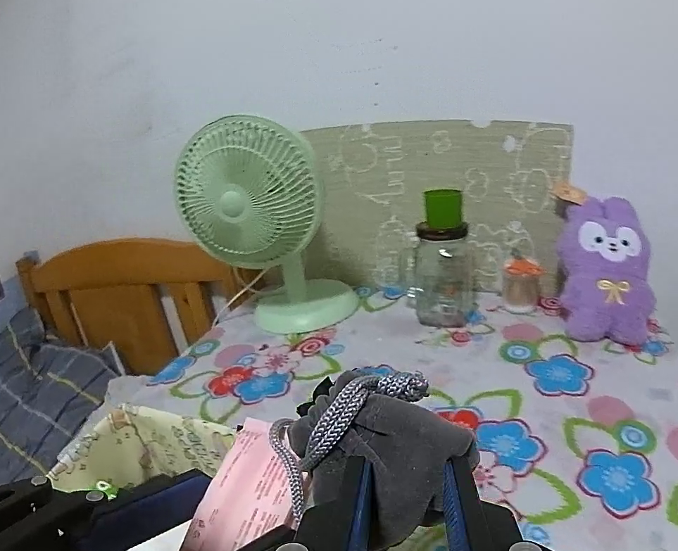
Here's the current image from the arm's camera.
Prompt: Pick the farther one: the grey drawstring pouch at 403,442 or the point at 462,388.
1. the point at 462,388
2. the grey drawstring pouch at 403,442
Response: 1

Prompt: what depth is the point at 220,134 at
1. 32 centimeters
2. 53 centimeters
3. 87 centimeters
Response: 2

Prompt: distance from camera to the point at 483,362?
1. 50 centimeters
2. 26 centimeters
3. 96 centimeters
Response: 1

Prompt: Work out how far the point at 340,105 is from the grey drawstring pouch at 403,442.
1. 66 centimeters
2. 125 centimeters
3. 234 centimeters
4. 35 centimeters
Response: 1

